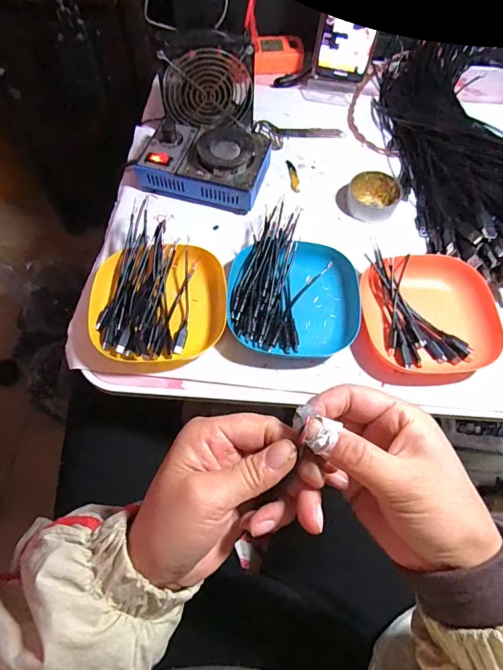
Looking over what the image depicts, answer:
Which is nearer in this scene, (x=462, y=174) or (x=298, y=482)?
(x=298, y=482)

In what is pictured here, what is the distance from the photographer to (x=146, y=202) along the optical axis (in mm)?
460

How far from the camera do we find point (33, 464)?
2.948 ft

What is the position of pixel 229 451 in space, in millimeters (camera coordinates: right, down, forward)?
(-13, 68, 238)

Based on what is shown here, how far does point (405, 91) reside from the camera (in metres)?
0.593

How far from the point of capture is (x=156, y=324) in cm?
43.2

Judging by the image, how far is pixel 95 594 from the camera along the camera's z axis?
0.220m

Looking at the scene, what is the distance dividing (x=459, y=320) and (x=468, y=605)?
11.45 inches

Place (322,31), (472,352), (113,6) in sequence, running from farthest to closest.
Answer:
(113,6)
(322,31)
(472,352)

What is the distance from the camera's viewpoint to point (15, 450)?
880mm

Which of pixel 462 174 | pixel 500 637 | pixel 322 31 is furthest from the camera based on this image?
pixel 322 31

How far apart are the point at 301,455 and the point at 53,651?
155 mm

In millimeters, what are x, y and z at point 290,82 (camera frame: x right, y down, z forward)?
(61, -390, 632)

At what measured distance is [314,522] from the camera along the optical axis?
0.218 meters

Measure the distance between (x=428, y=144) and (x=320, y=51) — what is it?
0.218 meters

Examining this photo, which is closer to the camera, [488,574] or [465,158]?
[488,574]

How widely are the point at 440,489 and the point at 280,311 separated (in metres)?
0.263

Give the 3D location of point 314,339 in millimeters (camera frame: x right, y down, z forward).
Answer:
(66, 5, 433)

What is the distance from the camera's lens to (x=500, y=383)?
41.7cm

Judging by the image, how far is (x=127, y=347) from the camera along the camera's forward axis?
0.411 metres

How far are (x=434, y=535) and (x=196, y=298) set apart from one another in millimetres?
323

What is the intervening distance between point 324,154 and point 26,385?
0.771 meters

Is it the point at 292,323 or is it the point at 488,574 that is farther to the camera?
the point at 292,323
